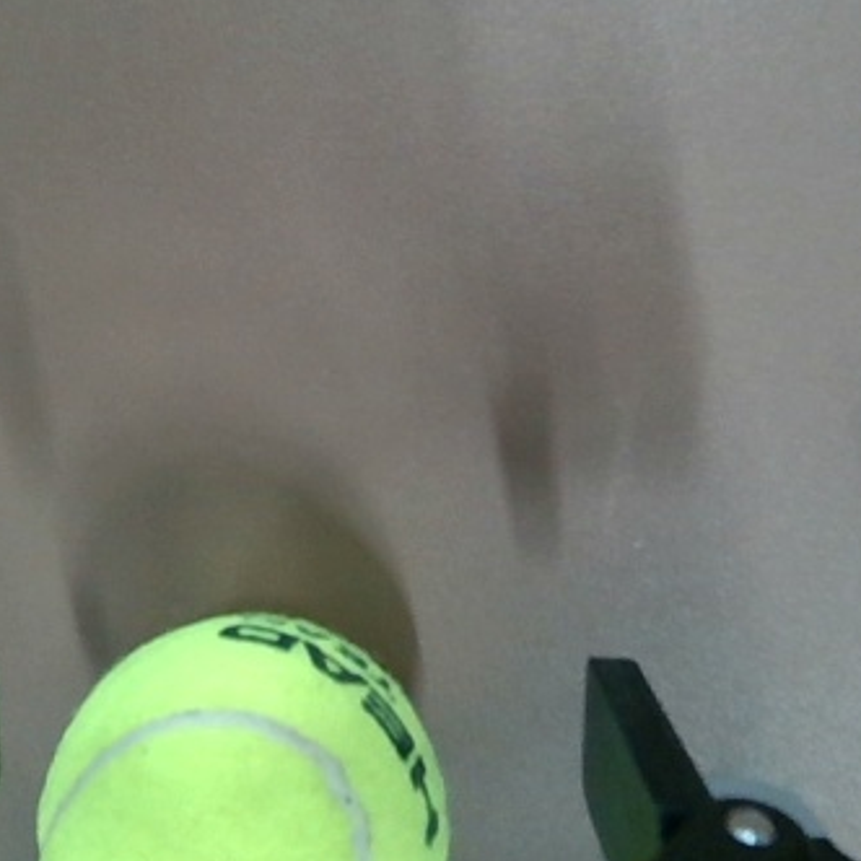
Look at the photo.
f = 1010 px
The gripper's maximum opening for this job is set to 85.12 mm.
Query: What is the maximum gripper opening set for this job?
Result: 85.12 mm
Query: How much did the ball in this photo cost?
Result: Can't tell from the photo
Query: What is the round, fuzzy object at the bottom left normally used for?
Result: Playing tennis
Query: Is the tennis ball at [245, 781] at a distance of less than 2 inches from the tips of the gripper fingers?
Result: yes
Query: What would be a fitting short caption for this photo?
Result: Tennis ball beside a black gripper finger
